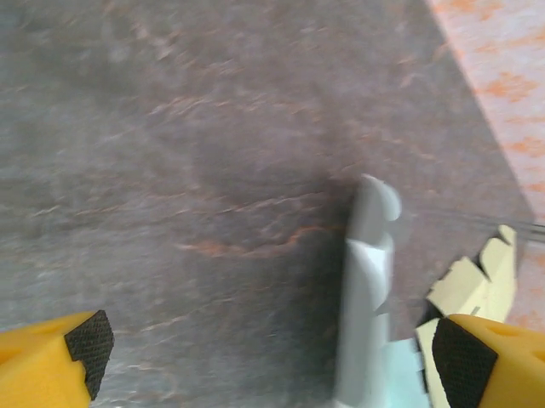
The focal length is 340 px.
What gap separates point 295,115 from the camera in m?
0.253

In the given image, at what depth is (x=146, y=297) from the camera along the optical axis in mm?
203

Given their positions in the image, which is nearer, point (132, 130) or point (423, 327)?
point (132, 130)

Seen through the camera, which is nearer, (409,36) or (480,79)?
(409,36)

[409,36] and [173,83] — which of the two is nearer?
[173,83]

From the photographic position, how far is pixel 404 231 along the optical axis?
14.90 inches

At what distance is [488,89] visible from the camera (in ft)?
1.401

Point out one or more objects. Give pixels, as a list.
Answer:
- pale blue box blank (368, 255)
- green box blank (487, 272)

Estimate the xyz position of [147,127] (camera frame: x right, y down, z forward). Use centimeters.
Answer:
(-6.8, -4.4, 18.8)

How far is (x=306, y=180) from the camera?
0.270 metres

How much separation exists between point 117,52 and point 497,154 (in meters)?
0.559

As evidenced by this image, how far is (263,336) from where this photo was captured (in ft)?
0.883

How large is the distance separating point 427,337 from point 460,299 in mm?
67

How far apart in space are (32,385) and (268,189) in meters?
0.195

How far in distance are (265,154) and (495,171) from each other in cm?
45.7

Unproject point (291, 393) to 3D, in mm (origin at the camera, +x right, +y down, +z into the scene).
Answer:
(21, 171, 302)

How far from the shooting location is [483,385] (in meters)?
0.074

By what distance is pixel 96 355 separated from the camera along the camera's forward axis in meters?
0.088
